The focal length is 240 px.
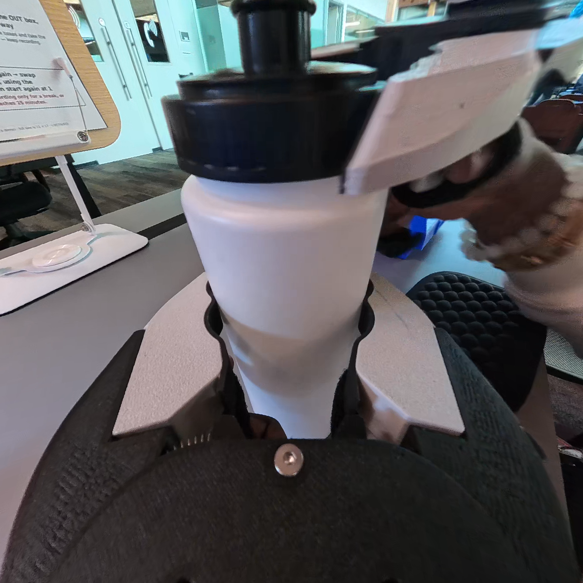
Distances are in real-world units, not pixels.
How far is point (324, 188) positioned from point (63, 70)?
0.483 m

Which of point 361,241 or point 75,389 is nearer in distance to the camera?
point 361,241

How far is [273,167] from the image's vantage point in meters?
0.055

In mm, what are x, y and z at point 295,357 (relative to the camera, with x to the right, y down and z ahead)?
(2, 27, 99)

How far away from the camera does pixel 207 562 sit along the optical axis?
0.124 feet

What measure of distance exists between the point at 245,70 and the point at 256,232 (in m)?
0.040

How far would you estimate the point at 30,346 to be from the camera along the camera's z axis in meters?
0.264

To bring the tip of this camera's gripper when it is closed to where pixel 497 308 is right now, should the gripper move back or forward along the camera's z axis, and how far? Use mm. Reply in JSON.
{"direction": "forward", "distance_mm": 116}

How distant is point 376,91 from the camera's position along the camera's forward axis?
2.17 inches

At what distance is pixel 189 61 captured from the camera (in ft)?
14.234

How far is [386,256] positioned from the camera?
37.6 centimetres

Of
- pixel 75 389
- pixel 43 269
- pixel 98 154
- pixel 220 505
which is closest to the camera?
pixel 220 505

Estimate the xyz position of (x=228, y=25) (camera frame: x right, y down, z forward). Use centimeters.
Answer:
(-107.3, -452.6, 416.4)

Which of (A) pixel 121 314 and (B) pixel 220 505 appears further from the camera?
(A) pixel 121 314

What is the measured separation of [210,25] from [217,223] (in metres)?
6.270

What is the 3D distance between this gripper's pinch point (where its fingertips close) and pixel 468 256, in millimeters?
142

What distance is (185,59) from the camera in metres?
4.284

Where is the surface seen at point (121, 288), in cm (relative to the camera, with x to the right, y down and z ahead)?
(-23.5, -0.4, 33.8)

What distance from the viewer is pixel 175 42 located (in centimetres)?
407.6

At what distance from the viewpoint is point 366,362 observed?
7.5cm

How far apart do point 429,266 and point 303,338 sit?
333 mm

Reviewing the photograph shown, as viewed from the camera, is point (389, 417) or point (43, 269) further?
point (43, 269)

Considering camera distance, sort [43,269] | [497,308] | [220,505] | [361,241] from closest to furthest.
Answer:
[220,505] → [361,241] → [497,308] → [43,269]

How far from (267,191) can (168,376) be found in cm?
5.9

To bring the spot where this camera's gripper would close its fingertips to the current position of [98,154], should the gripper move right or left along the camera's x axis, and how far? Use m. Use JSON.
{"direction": "left", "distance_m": 2.950}

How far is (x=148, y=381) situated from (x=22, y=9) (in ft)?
1.640

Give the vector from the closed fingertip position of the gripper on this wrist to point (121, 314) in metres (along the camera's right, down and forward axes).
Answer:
(-0.206, 0.038, 0.153)
